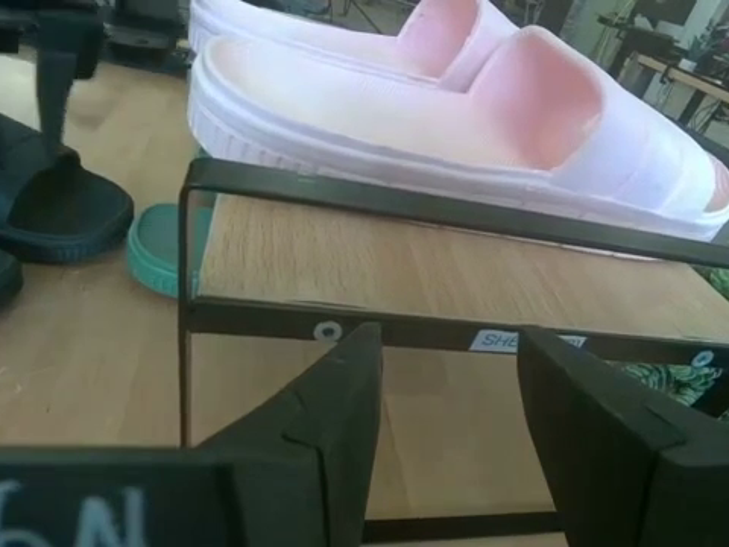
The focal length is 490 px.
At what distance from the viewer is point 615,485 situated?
65 mm

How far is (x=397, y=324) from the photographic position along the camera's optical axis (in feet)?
0.436

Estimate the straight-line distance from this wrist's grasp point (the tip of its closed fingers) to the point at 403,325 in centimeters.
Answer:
2.6

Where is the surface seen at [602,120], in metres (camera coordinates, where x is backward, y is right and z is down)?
(-0.166, 0.083, -0.053)

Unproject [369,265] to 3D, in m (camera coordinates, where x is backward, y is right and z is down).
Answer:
(-0.146, 0.002, -0.003)

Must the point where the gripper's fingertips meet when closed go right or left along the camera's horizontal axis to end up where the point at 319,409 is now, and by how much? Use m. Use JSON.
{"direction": "left", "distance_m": 0.023}

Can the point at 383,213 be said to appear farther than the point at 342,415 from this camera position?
Yes

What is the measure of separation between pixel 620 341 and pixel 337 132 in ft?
0.358

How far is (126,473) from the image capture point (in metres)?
0.035

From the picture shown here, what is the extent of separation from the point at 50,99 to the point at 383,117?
0.675ft

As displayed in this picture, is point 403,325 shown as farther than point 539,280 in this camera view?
No

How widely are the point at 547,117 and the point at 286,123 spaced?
0.368ft

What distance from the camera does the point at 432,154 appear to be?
6.45 inches

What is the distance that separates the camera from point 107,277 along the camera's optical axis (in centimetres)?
33.5

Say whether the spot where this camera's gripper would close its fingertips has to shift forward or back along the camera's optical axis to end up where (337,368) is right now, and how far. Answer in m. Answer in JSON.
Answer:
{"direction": "back", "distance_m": 0.024}

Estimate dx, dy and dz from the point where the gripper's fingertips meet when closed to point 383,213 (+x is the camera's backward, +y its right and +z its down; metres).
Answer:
(-0.001, -0.012, -0.031)

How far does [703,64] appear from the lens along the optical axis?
219.1 cm

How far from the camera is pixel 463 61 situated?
24.0 cm

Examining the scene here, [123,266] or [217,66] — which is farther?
[123,266]

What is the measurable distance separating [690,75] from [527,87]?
99.10 inches

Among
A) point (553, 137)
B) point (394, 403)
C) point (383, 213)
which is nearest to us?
point (383, 213)

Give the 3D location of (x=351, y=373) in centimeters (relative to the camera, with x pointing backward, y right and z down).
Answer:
(-8.0, -0.2, 1.6)

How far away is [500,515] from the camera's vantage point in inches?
10.32

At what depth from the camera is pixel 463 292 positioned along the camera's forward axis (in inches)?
5.77

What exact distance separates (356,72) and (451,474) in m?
0.218

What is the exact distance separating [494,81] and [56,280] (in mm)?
289

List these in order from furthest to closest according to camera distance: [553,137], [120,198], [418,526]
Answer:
[120,198]
[418,526]
[553,137]
